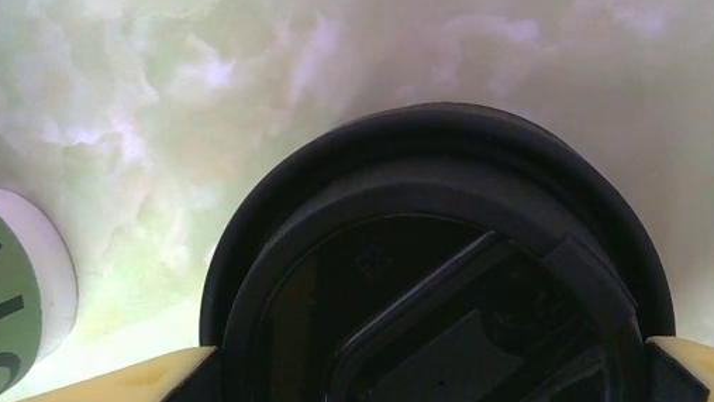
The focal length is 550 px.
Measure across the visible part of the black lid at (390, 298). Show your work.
Real span: about 8.5 cm
Edges: (204, 298), (669, 298)
Span in pixels = 669 - 204 = 465 px
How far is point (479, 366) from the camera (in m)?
0.089
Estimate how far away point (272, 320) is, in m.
0.091
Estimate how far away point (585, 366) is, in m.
0.087
